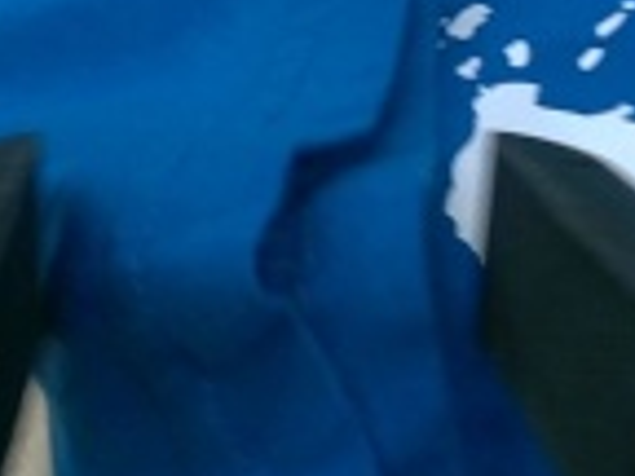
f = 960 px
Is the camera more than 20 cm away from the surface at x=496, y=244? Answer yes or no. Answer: No.
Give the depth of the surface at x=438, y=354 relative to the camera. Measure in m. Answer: 0.101 m.
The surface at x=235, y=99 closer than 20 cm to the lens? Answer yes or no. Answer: Yes.
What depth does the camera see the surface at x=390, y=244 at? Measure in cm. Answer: 10.5 cm.
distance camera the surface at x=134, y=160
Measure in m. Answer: 0.117 m.
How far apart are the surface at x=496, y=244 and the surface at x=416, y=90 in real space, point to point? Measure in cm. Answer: 3.3 cm.
